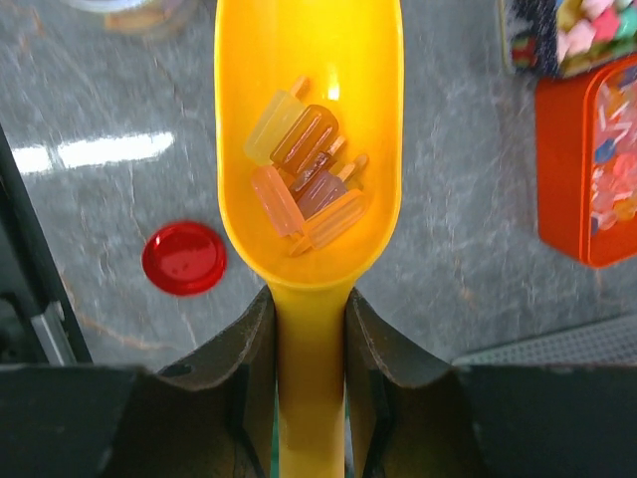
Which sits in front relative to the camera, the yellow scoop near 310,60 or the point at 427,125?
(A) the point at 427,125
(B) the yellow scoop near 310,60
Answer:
B
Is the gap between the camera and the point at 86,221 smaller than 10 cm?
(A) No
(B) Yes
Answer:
A
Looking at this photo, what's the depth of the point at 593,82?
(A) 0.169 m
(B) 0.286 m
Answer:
B
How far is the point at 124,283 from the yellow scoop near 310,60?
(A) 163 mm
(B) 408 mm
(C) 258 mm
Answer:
C
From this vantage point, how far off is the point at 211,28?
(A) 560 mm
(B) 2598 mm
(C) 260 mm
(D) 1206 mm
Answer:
C
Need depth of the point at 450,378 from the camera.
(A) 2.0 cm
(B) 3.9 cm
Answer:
B
